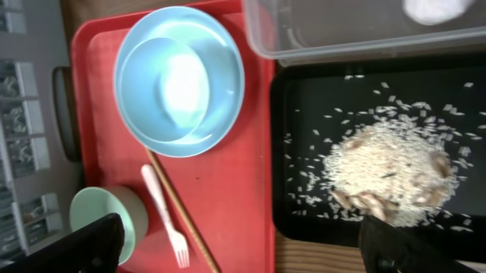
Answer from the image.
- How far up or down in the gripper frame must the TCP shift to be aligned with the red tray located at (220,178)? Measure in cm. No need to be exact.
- For the arm to point straight at the red tray located at (220,178), its up/down shift in the gripper's own frame is 12 cm down.
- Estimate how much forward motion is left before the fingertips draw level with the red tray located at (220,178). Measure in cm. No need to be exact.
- Still 20 cm.
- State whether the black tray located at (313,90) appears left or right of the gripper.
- Right, I think.
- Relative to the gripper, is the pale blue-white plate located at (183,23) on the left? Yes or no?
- yes
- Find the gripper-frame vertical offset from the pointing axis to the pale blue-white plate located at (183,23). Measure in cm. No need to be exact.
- The gripper should go 7 cm up.
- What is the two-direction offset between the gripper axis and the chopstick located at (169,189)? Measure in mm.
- It's 102 mm to the left and 143 mm down.
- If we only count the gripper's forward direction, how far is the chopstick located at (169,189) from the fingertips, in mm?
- Estimated 215 mm.
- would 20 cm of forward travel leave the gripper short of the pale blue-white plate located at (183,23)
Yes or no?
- yes
